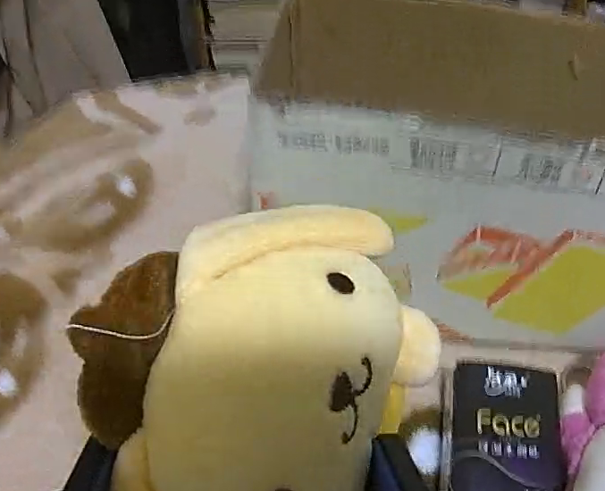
Operator: Along the viewing direction, how far away is the spot at pixel (x=456, y=11)? In cm, please.
Robot: about 27.4cm
Operator: Tell me how far it is between the spot at pixel (x=34, y=422) and the spot at pixel (x=22, y=393). In cm, please.
Robot: about 2.0cm
Operator: Distance of the spot at pixel (x=463, y=267) from the lens? In cm, please.
Robot: about 21.0cm
Operator: Say which is more distant from the camera: the spot at pixel (x=34, y=422) or the spot at pixel (x=510, y=203).
Robot: the spot at pixel (x=34, y=422)
Operator: Which one is more distant from the lens: the spot at pixel (x=240, y=91) or the spot at pixel (x=505, y=36)?
Robot: the spot at pixel (x=240, y=91)
Operator: depth of the spot at pixel (x=22, y=393)
In cm, please.
Robot: about 22.9cm
